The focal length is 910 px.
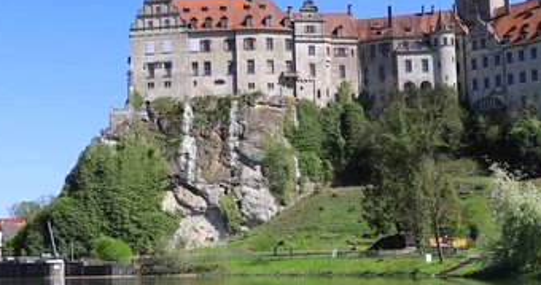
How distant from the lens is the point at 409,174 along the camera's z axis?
63278 mm

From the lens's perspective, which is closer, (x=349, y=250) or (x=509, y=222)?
(x=509, y=222)

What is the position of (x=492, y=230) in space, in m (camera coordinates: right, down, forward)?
(16.09, 6.38, 66.75)

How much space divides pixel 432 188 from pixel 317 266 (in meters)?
9.63

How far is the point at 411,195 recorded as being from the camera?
62.4 metres

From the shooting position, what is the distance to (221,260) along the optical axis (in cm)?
7140

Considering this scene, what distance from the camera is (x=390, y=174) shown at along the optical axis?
64110 millimetres

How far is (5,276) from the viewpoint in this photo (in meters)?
78.0

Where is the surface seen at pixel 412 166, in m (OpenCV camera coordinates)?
(9.77, 1.66, 63.09)

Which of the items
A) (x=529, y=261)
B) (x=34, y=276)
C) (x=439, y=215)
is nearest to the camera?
(x=529, y=261)

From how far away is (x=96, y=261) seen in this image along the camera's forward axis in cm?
7668

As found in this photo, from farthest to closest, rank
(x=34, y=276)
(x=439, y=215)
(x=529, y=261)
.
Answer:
(x=34, y=276) → (x=439, y=215) → (x=529, y=261)

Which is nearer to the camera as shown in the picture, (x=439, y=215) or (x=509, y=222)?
(x=509, y=222)

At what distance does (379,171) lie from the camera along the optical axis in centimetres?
6571

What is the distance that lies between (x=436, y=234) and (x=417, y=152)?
6891 mm

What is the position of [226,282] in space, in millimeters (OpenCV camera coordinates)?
(-2864, 9165, 58932)

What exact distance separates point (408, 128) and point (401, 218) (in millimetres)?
11076

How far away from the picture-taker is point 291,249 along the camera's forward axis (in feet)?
237

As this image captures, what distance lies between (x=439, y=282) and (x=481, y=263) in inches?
215

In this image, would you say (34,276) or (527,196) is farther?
(34,276)

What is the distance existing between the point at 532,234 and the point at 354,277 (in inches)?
517

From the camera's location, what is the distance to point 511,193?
52.3 meters

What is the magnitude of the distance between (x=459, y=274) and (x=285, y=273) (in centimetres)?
1398
